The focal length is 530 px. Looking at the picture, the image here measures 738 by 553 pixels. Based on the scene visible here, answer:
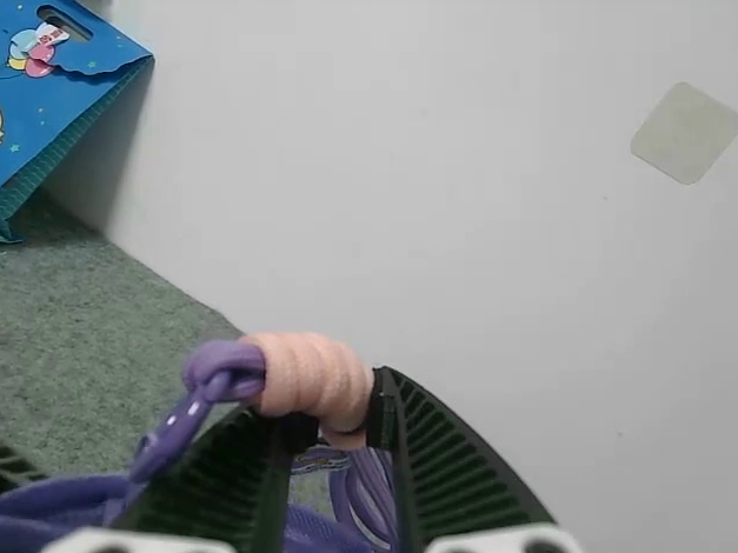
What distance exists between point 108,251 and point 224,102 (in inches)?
8.81

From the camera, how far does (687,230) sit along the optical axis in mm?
402

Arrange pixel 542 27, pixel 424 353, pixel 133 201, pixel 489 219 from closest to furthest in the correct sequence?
pixel 542 27, pixel 489 219, pixel 424 353, pixel 133 201

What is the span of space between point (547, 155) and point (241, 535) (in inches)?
16.23

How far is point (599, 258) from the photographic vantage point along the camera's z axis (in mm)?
431

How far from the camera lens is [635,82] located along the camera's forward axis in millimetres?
393

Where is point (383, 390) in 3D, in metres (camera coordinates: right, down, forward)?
(0.003, 0.024, 0.110)

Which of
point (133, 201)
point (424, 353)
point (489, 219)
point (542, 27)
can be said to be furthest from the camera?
point (133, 201)

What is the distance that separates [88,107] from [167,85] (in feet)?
0.262

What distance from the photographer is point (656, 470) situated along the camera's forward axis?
450 mm

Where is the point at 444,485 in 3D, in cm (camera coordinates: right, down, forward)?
(1.2, 3.4, 8.6)

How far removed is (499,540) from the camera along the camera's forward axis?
2.81 inches

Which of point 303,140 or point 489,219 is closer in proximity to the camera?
point 489,219

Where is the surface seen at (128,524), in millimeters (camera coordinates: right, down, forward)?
(-33, 34, 74)

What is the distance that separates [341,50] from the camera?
481mm

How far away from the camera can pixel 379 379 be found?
0.374 ft

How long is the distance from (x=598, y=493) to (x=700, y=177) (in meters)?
0.286

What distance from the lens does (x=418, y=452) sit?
0.095 meters

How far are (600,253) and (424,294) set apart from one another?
15.8 cm

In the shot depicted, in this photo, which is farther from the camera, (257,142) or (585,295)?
(257,142)

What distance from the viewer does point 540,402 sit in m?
0.478

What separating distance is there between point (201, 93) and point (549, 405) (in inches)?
17.99

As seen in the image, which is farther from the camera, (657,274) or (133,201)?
(133,201)
